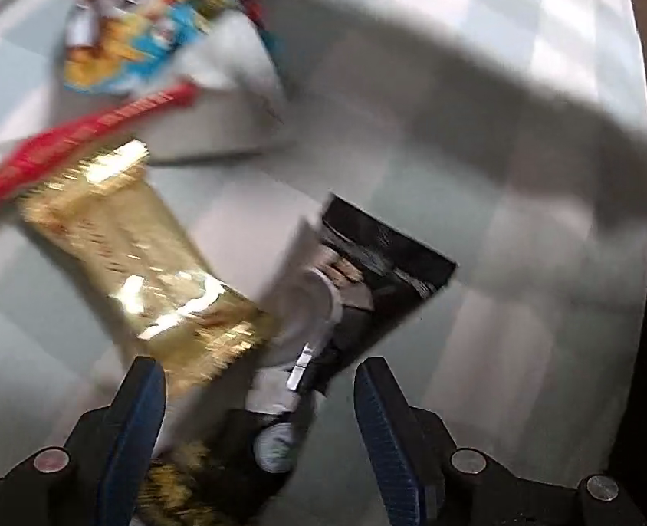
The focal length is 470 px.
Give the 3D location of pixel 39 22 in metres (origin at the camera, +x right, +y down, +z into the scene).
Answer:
(-0.160, -0.140, 0.214)

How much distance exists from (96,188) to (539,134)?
0.778ft

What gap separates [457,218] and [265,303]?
0.323 feet

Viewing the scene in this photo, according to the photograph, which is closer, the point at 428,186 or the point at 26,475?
the point at 26,475

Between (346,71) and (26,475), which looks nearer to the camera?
(26,475)

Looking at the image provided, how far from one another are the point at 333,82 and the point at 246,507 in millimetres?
200

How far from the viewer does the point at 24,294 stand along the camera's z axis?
0.161 meters

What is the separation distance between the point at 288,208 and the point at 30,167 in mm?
109

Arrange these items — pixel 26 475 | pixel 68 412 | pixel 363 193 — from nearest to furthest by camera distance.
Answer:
1. pixel 26 475
2. pixel 68 412
3. pixel 363 193

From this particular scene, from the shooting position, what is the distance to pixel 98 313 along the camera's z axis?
6.52 inches

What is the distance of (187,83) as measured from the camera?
0.584 ft

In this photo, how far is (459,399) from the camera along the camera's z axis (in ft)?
0.598

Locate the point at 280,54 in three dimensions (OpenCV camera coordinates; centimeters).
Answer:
(-2.1, -11.1, 23.6)

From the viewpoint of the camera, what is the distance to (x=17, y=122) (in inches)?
7.34

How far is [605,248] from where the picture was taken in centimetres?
23.1

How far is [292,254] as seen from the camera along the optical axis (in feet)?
0.635

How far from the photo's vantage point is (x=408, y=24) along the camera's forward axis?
0.269 meters

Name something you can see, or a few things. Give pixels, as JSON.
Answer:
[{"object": "black packet", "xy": [350, 288]}, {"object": "gold packet", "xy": [151, 265]}]
